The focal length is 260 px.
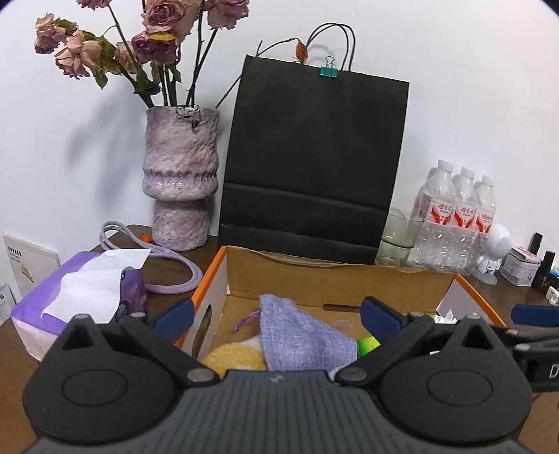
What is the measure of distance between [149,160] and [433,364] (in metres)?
0.43

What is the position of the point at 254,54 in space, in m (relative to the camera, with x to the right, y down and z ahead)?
(-0.043, -0.337, 0.401)

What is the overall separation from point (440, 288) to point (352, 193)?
0.642 feet

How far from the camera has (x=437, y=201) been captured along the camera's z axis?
0.43 metres

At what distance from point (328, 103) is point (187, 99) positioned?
0.21m

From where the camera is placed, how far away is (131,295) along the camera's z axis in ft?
0.75

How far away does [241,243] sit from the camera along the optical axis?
1.353 ft

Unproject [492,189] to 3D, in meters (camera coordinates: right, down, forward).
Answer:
(0.469, -0.099, 0.420)

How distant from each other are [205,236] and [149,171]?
16.1 centimetres

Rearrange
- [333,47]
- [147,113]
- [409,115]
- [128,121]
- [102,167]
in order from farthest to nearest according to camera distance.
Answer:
1. [102,167]
2. [128,121]
3. [409,115]
4. [333,47]
5. [147,113]

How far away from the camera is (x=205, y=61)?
0.41 meters

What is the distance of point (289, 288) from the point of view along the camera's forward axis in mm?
329

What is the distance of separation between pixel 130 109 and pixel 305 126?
1.284 feet

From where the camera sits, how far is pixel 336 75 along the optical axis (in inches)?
13.03

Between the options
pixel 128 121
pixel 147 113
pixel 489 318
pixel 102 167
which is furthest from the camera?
pixel 102 167

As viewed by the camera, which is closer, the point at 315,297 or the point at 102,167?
the point at 315,297

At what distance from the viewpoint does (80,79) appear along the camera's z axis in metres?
0.42

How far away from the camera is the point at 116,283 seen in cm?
19.1

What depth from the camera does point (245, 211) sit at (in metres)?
0.40

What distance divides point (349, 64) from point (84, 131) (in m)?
0.61

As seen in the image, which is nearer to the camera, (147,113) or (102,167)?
(147,113)

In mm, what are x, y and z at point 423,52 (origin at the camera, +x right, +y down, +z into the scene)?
(295, -368, 368)
